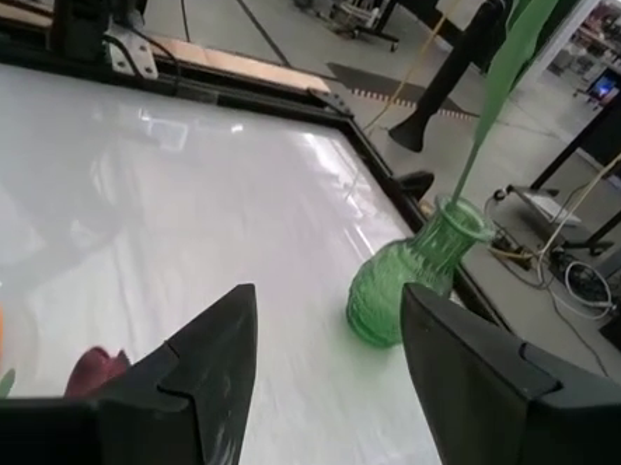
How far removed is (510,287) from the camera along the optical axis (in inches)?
94.89

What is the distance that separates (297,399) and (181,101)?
38.9cm

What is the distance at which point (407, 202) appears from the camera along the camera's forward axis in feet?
1.908

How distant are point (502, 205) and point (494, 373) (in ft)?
10.886

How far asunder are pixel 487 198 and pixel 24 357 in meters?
3.134

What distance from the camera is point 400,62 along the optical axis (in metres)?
4.745

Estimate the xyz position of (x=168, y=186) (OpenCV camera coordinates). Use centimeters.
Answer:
(-13.5, -4.3, 42.3)

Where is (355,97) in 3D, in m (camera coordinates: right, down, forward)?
(0.338, -1.033, 3.470)

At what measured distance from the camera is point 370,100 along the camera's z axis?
140.37 inches

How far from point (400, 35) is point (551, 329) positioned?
399.4 cm

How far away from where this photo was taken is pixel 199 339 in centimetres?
7.3

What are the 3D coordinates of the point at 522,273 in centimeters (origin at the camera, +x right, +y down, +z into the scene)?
(117.8, 23.1, 258.4)

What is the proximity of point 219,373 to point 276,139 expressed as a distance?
0.533 metres

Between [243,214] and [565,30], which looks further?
[565,30]

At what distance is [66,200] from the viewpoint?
1.163 feet

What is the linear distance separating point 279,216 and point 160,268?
0.152 meters

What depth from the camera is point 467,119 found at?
428.3cm

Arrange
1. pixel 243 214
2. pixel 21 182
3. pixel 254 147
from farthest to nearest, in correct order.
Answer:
pixel 254 147
pixel 243 214
pixel 21 182

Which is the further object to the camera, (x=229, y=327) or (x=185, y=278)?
(x=185, y=278)

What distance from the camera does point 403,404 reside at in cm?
36.1

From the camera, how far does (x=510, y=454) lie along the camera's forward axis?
6.4 cm

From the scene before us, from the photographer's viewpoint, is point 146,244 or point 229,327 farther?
point 146,244

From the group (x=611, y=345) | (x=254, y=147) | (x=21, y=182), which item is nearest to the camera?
(x=21, y=182)
